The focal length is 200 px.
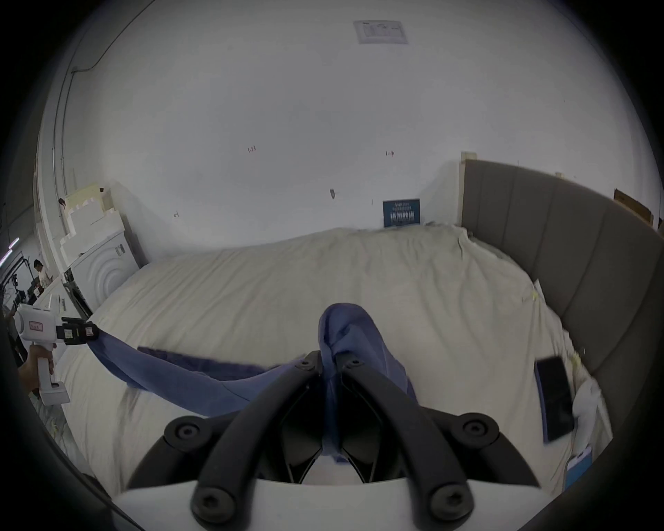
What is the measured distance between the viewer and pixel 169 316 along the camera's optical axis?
492 millimetres

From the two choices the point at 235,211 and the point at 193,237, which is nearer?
the point at 235,211

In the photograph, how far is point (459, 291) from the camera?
401 mm

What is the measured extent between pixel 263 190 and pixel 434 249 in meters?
0.793

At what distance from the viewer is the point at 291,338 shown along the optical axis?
38.7 centimetres

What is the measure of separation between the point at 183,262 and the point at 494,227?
145.1 centimetres

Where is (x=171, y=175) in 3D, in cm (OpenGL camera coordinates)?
(-95.6, 54.0, -83.0)

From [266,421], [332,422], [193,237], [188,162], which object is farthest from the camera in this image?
[193,237]

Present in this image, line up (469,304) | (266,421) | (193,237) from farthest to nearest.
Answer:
(193,237)
(469,304)
(266,421)

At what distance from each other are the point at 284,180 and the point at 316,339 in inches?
29.16

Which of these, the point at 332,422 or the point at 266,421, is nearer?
the point at 266,421

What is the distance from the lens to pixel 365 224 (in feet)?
3.018

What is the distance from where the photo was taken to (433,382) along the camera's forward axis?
0.251 meters

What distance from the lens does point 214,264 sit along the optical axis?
80.0cm

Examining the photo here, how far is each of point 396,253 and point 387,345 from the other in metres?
0.363

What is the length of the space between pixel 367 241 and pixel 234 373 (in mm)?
617

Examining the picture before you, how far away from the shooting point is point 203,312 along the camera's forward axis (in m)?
0.497

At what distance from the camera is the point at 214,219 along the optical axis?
37.88 inches

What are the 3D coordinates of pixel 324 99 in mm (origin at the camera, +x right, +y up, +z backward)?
(-32, 710, -638)

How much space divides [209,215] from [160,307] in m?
0.603

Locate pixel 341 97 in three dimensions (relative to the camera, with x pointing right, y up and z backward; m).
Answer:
(0.039, 0.713, -0.630)

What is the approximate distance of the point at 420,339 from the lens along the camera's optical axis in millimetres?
328

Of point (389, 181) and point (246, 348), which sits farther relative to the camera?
point (389, 181)
